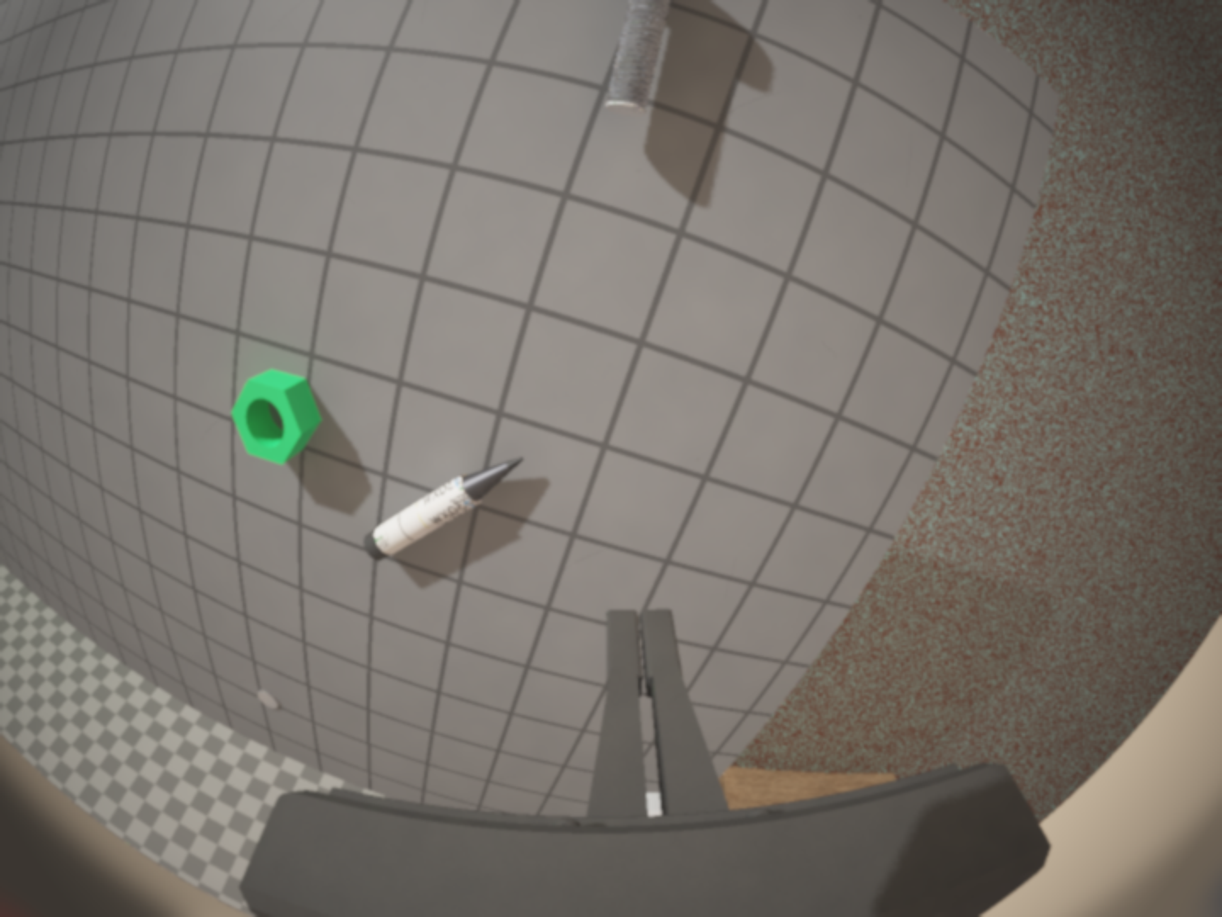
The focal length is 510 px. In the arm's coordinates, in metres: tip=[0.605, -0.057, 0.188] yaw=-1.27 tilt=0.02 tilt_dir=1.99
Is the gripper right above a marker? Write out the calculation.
Marker: at (435, 510)
Where the gripper would land: (630, 485)
Error right in the image ≈ -0.090 m
Error up in the image ≈ -0.007 m
Image right, in the arm's axes = (cos(yaw), sin(yaw)) = (cos(-1.27), sin(-1.27)) = (0.296, -0.955)
Image up, in the arm's axes = (-sin(yaw), cos(yaw)) = (0.955, 0.296)
Move = error right × image right + error up × image up = -0.090 × (0.296, -0.955) + (-0.007) × (0.955, 0.296) = (-0.033, 0.084) m
New position = tip + move = (0.605, -0.057) + (-0.033, 0.084) = (0.572, 0.027) m
Distance to move = √((-0.033)² + 0.084²) = 0.090 m
Lined up (within 0.02 m)? 0.090 ≥ 0.02, so no
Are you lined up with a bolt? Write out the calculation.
Bolt: at (637, 56)
Where the gripper would land: (630, 485)
Error right in the image ≈ 0.000 m
Error up in the image ≈ 0.181 m
Image right, in the arm's axes = (cos(yaw), sin(yaw)) = (cos(-1.27), sin(-1.27)) = (0.296, -0.955)
Image up, in the arm's axes = (-sin(yaw), cos(yaw)) = (0.955, 0.296)
Move = error right × image right + error up × image up = 0.000 × (0.296, -0.955) + 0.181 × (0.955, 0.296) = (0.173, 0.054) m
New position = tip + move = (0.605, -0.057) + (0.173, 0.054) = (0.778, -0.003) m
Distance to move = √(0.173² + 0.054²) = 0.181 m
Lined up (within 0.02 m)? 0.181 ≥ 0.02, so no
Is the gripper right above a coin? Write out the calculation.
Coin: at (269, 698)
Where the gripper would land: (630, 485)
Error right in the image ≈ -0.280 m
Error up in the image ≈ -0.194 m
Image right, in the arm's axes = (cos(yaw), sin(yaw)) = (cos(-1.27), sin(-1.27)) = (0.296, -0.955)
Image up, in the arm's axes = (-sin(yaw), cos(yaw)) = (0.955, 0.296)
Move = error right × image right + error up × image up = -0.280 × (0.296, -0.955) + (-0.194) × (0.955, 0.296) = (-0.268, 0.210) m
New position = tip + move = (0.605, -0.057) + (-0.268, 0.210) = (0.337, 0.153) m
Distance to move = √((-0.268)² + 0.210²) = 0.340 m
Lined up (within 0.02 m)? 0.340 ≥ 0.02, so no
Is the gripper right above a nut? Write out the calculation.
Nut: at (262, 421)
Where the gripper would land: (630, 485)
Error right in the image ≈ -0.186 m
Error up in the image ≈ 0.036 m
Image right, in the arm's axes = (cos(yaw), sin(yaw)) = (cos(-1.27), sin(-1.27)) = (0.296, -0.955)
Image up, in the arm's axes = (-sin(yaw), cos(yaw)) = (0.955, 0.296)
Move = error right × image right + error up × image up = -0.186 × (0.296, -0.955) + 0.036 × (0.955, 0.296) = (-0.021, 0.188) m
New position = tip + move = (0.605, -0.057) + (-0.021, 0.188) = (0.584, 0.131) m
Distance to move = √((-0.021)² + 0.188²) = 0.189 m
Lined up (within 0.02 m)? 0.189 ≥ 0.02, so no
